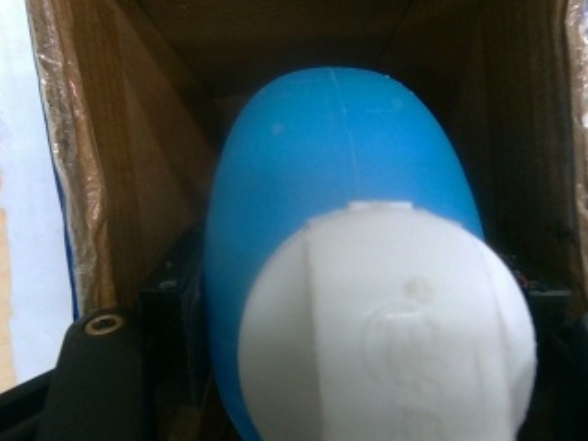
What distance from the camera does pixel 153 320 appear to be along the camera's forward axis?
69 mm

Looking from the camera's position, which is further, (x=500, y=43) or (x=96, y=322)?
(x=500, y=43)

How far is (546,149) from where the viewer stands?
8.0 cm

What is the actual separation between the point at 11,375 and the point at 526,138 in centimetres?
30.1

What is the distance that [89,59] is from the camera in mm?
79

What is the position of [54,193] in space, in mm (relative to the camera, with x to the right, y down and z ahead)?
(-142, -16, 233)

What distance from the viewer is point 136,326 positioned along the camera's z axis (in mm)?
67

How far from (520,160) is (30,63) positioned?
260mm

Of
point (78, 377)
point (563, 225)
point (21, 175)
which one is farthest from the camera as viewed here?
point (21, 175)

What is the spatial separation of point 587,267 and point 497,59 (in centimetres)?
5.5

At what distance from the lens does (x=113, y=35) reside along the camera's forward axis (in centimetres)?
9.3

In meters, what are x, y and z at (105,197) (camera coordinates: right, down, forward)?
(-0.037, -0.005, 0.078)

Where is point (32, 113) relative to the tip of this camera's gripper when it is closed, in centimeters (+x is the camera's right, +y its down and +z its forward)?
(-16.4, -7.0, 11.8)

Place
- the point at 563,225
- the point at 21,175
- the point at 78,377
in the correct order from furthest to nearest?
the point at 21,175 > the point at 563,225 > the point at 78,377

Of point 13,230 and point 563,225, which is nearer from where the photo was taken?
point 563,225

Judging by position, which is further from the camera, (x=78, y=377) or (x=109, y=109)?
(x=109, y=109)

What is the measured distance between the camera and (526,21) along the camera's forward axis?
3.20 inches

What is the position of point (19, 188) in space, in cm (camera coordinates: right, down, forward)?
(-16.3, -1.9, 23.4)

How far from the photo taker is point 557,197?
0.080 meters

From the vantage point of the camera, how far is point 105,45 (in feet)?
0.289

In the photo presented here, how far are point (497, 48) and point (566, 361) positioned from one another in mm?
70

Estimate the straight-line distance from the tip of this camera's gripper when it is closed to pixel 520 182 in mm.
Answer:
49

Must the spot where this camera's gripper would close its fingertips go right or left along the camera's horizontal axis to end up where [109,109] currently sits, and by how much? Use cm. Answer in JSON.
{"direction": "left", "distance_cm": 5.0}

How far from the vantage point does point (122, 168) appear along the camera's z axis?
0.240ft

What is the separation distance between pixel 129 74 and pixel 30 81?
0.194 metres

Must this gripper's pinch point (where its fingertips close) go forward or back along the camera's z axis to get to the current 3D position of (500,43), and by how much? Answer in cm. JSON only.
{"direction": "back", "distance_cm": 2.1}
